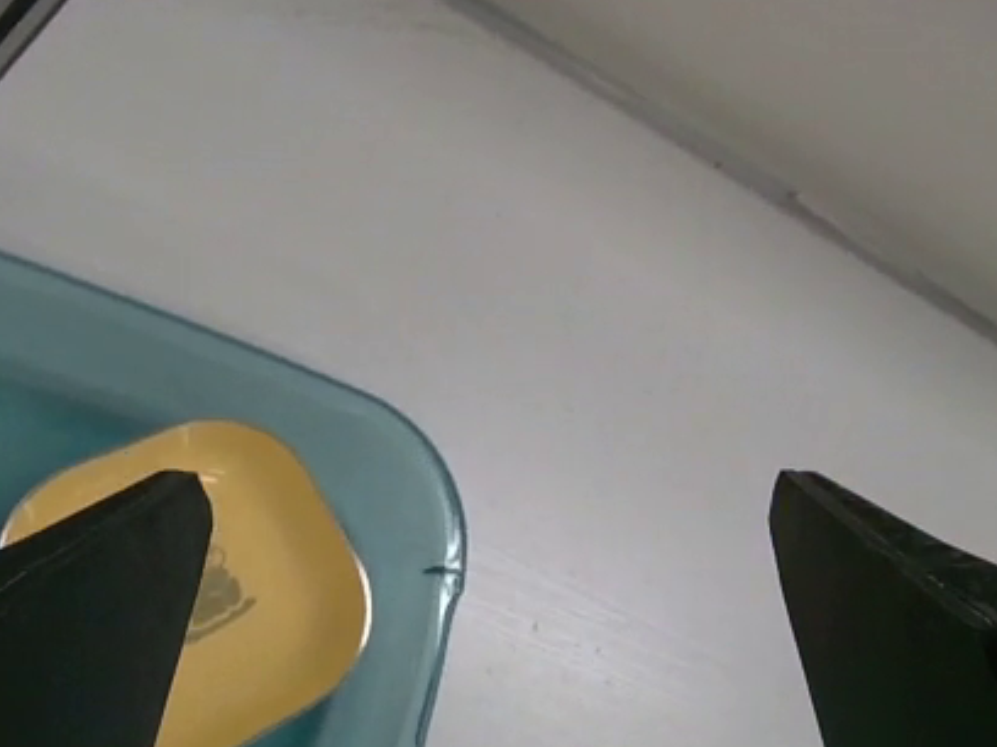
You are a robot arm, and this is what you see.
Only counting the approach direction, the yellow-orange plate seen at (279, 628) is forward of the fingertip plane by 113 mm.
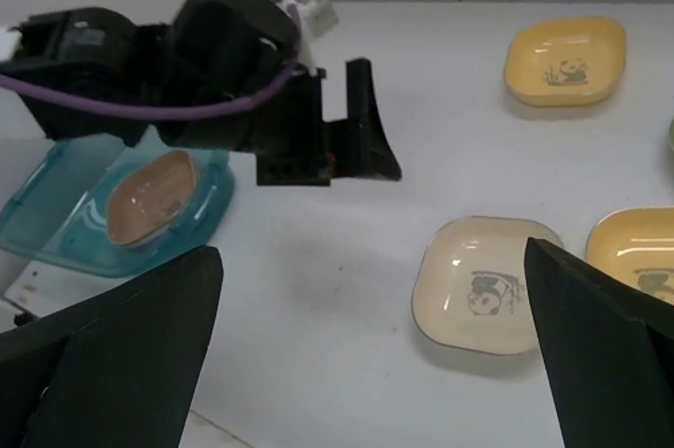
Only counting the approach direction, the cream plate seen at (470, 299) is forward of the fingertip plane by 177 mm.
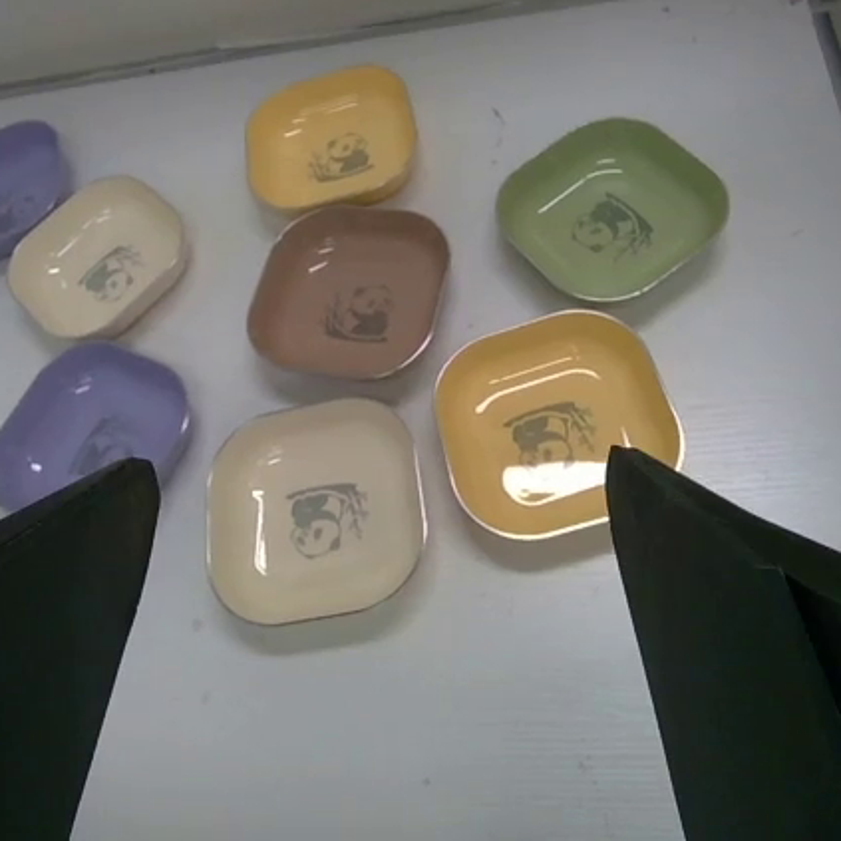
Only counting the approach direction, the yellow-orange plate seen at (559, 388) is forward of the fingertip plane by 249 mm.
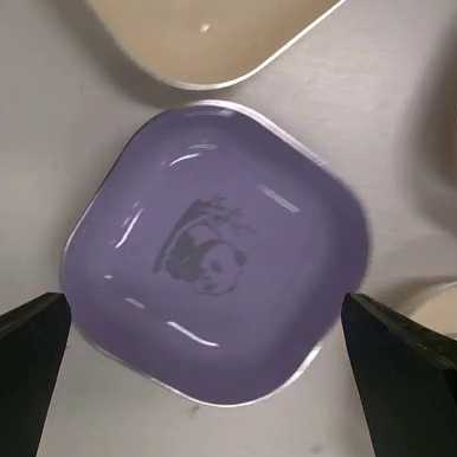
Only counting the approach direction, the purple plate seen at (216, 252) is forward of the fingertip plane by 88 mm.
